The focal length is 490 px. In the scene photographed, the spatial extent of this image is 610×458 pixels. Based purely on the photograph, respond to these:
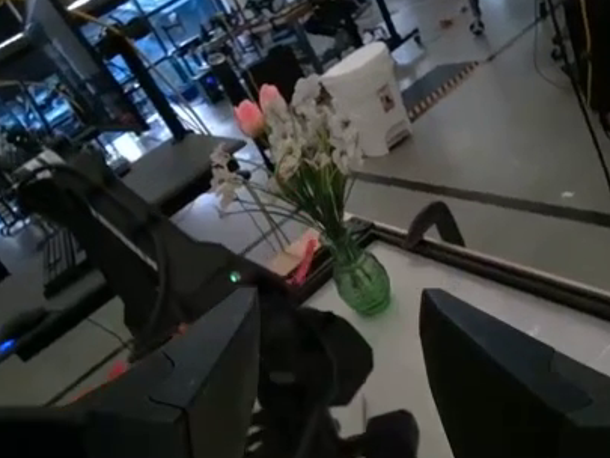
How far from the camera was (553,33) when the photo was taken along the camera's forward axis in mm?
3598

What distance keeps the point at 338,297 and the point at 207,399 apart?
0.710 m

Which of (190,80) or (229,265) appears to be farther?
(190,80)

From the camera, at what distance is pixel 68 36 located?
1.074 meters

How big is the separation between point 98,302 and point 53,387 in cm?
201.3

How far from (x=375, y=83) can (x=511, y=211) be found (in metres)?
1.307

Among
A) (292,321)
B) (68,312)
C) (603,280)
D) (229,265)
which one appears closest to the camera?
(292,321)

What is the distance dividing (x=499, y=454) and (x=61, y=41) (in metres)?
1.309

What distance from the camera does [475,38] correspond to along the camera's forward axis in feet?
14.275

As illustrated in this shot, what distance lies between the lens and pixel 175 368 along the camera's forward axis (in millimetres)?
69

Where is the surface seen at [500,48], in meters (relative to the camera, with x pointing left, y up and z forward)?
(-1.550, 1.426, 3.870)

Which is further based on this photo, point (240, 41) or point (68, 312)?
point (240, 41)

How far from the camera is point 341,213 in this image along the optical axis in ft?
2.025

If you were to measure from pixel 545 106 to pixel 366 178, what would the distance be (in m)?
1.111

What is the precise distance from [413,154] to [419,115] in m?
0.588

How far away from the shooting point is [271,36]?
4.963 metres

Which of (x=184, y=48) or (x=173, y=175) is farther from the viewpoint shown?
(x=184, y=48)

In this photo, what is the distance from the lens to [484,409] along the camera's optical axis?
3.01 inches

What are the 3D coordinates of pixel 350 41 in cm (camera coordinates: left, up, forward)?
(-45.5, 189.0, 491.9)

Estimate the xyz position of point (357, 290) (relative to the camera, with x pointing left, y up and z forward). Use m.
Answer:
(-0.072, -0.083, 0.672)

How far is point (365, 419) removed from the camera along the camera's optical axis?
559 mm

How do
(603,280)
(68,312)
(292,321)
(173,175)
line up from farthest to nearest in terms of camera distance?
(603,280), (173,175), (68,312), (292,321)

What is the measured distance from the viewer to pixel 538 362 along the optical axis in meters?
0.070
